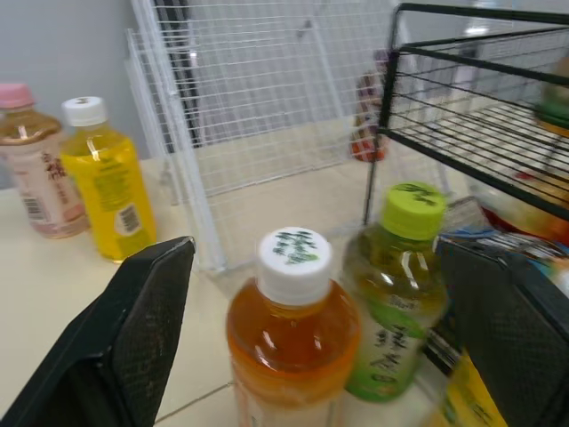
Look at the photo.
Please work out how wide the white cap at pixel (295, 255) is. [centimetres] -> 2.7 cm.
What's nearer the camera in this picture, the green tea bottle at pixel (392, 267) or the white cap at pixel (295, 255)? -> The white cap.
